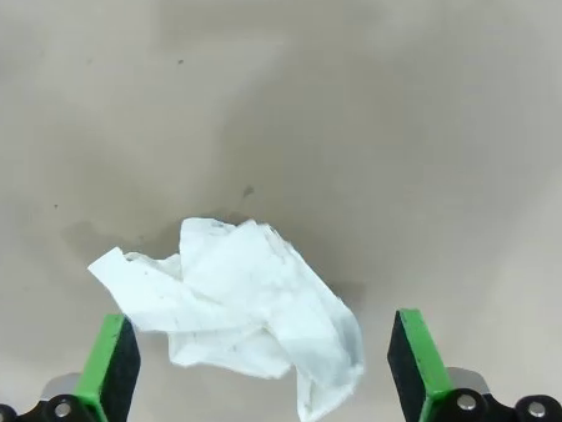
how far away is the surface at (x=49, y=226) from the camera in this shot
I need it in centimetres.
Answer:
Approximately 14.1cm.
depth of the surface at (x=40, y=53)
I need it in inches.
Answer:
Approximately 4.5in.
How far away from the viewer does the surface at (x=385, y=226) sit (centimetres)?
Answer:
Approximately 14.0cm.
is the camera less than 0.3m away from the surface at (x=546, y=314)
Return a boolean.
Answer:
True
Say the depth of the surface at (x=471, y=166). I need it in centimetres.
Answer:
Approximately 13.0cm.
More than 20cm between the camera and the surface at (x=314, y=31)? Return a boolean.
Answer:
False
